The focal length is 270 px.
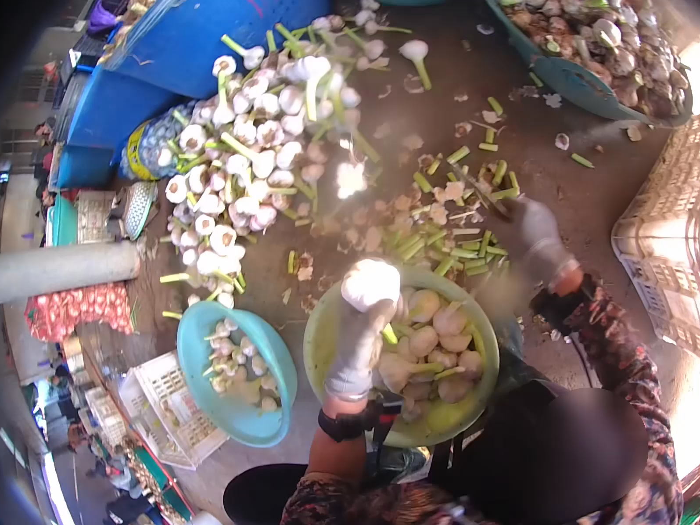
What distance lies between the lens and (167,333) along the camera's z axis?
82.1cm

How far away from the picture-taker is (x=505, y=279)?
457 millimetres

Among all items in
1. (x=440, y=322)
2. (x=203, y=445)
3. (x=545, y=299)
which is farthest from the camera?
(x=203, y=445)

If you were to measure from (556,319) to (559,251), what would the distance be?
9.7cm

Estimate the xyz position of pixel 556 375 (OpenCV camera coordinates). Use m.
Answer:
(0.449, 0.245, 0.426)

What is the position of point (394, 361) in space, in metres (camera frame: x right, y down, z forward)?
(0.072, 0.164, 0.426)

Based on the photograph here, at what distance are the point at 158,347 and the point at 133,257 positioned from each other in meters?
0.48

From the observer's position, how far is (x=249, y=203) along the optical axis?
1.826ft

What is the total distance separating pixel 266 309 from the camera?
2.247 feet

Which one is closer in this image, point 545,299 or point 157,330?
point 545,299

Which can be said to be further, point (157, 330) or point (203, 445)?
point (157, 330)

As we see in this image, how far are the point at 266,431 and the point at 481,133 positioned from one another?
89.4cm

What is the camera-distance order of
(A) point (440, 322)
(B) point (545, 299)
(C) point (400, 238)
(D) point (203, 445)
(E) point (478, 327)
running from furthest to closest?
(D) point (203, 445) → (C) point (400, 238) → (A) point (440, 322) → (E) point (478, 327) → (B) point (545, 299)

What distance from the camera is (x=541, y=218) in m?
0.27

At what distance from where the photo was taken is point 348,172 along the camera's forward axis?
309 millimetres

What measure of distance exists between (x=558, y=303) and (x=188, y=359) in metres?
0.87

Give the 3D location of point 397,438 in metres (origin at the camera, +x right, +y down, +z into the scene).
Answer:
(0.085, 0.339, 0.438)

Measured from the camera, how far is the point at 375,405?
0.30 meters

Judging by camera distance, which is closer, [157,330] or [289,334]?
[289,334]

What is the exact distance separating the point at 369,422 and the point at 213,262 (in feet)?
1.73

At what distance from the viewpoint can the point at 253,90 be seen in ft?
1.47

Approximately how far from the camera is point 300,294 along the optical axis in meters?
0.64

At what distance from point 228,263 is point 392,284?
50.4cm
